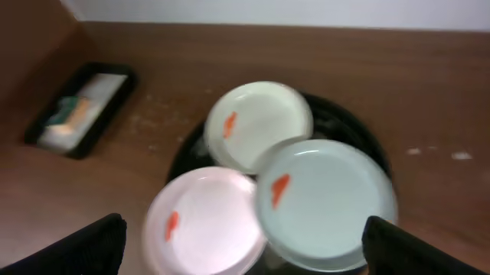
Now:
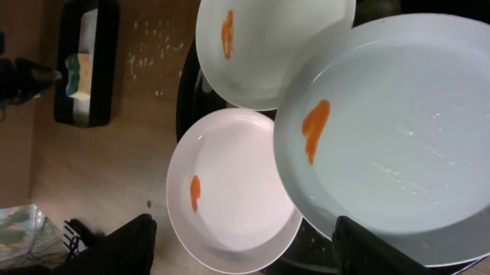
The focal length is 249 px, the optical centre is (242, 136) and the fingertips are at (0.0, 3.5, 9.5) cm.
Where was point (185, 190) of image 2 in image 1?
[161, 222]
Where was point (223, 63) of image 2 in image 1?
[221, 140]
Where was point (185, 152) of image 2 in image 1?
[173, 191]
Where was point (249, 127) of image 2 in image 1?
[230, 183]
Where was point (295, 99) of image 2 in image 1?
[269, 170]
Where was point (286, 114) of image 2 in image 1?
[263, 177]
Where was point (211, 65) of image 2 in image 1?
[214, 138]
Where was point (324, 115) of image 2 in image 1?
[286, 182]
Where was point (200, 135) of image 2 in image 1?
[190, 181]
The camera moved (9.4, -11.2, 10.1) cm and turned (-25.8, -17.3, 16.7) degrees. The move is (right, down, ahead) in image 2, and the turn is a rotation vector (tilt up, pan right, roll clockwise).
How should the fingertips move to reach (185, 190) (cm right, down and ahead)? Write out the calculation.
Same point in image 1: (161, 222)
Lens distortion: small
Corrected for the turn = (161, 222) rotated by (25.8, 17.3, -16.7) degrees = (251, 113)
Parallax in y = 113 - 190 = -77 px
Pixels from centre = 113 - 136 = -23 px
Depth = (focal length · move down - pixels from centre · move ahead) / parallax = (249 · (-11.2) - (-23) · 10.1) / (-77) = (-2788.8 - (-232.3)) / (-77) = -2556.5 / (-77) = 33.2 cm
Right of the camera = (x - centre x) · depth / focal length = (185 - 242) · 33.2 / 249 = -7.6 cm
Down from the camera = (y - centre y) · depth / focal length = (190 - 136) · 33.2 / 249 = 7.2 cm
Offset = (right, down, depth) - fingertips = (-7.6, 7.2, 33.2) - (0.0, 3.5, 9.5) = (-7.6, 3.7, 23.7) cm
Is that point where the fingertips would close? no
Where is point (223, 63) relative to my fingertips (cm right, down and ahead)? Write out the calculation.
Same point in image 1: (221, 140)
Lens distortion: small
Corrected for the turn = (221, 140) rotated by (25.8, 17.3, -16.7) degrees = (283, 15)
Parallax in x = 283 - 223 = 60 px
Pixels from centre = 283 - 242 = 41 px
Depth = (focal length · move right - pixels from centre · move ahead) / parallax = (249 · 9.4 - 41 · 10.1) / 60 = (2340.6 - 414.1) / 60 = 1926.5 / 60 = 32.1 cm
Right of the camera ≈ -2.4 cm
Down from the camera ≈ -9.6 cm
Offset = (right, down, depth) - fingertips = (-2.4, -9.6, 32.1) - (0.0, 3.5, 9.5) = (-2.4, -13.1, 22.6) cm
Is that point where the fingertips would close? no
